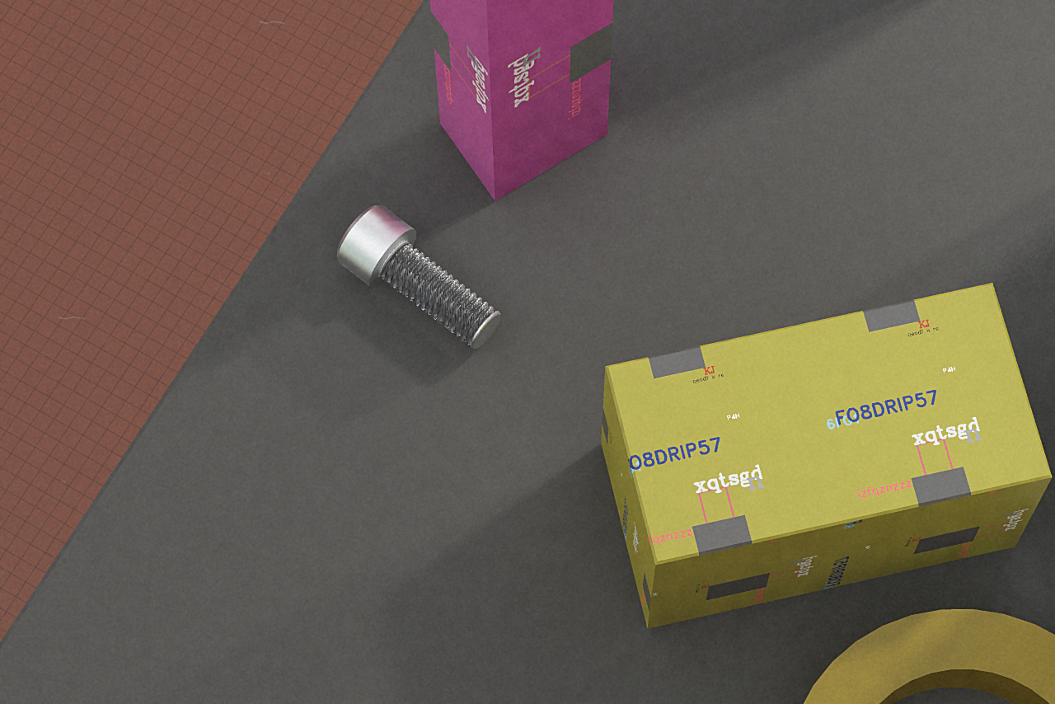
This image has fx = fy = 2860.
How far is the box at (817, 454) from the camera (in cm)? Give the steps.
Physical size ≈ 13.8 cm
Edges: (616, 499), (1030, 407)
Apparent size = √((1030 − 616)² + (499 − 407)²) = 424 px
Depth = focal length × physical size / apparent size = 2860 × 13.8 / 424 = 93.1 cm
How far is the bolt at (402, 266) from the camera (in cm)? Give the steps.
Physical size ≈ 6.0 cm
Edges: (350, 226), (491, 334)
Apparent size = √((491 − 350)² + (334 − 226)²) = 178 px
Depth = focal length × physical size / apparent size = 2860 × 6.0 / 178 = 96.4 cm
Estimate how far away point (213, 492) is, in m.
0.961
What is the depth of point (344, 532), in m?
0.956
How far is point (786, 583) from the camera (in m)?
0.928
